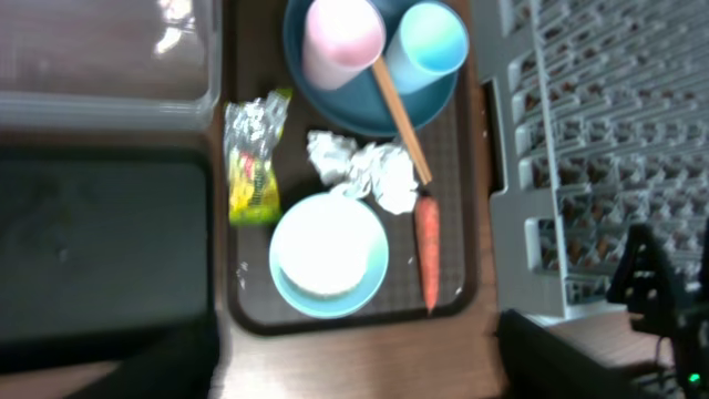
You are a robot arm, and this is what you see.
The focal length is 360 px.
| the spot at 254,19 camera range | 39.8 cm |
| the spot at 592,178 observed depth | 51.0 cm |
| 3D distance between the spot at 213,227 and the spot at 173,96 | 14.0 cm |
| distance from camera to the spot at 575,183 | 49.8 cm |
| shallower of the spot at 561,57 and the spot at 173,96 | the spot at 173,96 |
